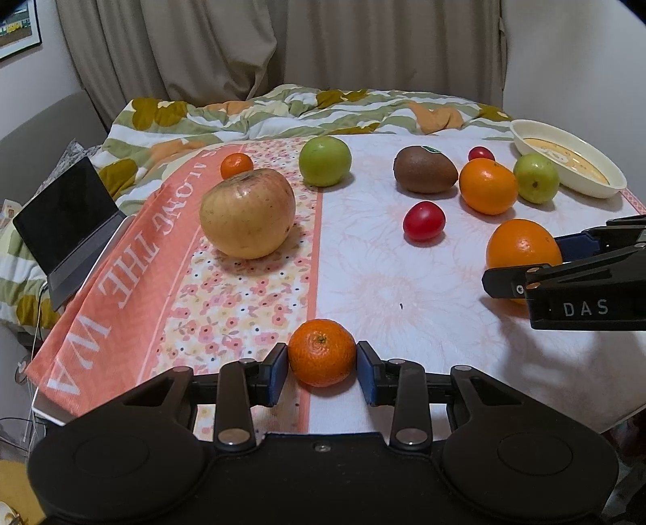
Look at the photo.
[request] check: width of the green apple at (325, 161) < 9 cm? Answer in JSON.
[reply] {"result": true}
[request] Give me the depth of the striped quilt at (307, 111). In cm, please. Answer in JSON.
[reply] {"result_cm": 100.1}
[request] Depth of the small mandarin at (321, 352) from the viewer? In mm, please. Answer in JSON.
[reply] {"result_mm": 138}
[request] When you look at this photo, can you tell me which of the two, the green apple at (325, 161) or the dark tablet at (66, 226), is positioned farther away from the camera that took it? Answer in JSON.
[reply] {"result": "dark tablet"}
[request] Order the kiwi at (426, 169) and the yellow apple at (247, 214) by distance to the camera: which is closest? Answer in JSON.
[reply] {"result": "yellow apple"}
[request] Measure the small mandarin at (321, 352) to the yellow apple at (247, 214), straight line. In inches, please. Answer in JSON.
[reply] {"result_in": 4.0}
